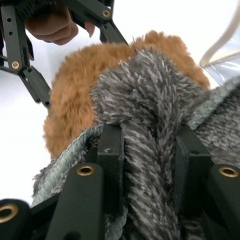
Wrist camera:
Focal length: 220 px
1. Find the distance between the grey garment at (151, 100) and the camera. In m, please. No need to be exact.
Its depth is about 0.09 m.
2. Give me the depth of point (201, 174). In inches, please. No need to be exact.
Somewhere near 3 in.
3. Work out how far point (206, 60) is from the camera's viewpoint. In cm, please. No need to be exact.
Maybe 30 cm.
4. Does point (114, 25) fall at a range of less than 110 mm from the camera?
no
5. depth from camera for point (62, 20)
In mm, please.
The camera is 196 mm from point (62, 20).
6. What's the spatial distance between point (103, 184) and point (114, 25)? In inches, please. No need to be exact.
Best guess: 5 in.
